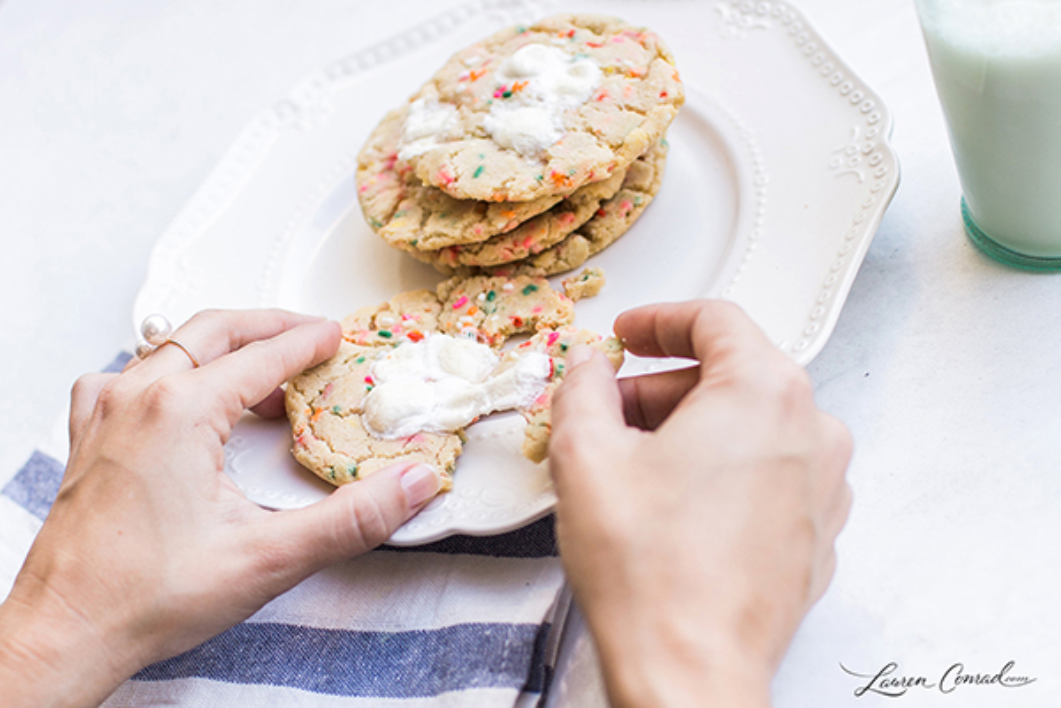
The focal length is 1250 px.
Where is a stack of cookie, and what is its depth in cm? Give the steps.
Position in the image: (524, 147)
Edges: (372, 225), (676, 73)
Size in pixels = √((676 - 372)² + (225 - 73)²) = 340 px
Physical size ≈ 10.8 cm
Distance = focal length × physical size / size in pixels = 1250 × 10.8 / 340 = 39.7 cm
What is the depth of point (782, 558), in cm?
26.7
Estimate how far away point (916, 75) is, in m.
0.437
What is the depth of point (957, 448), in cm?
34.1
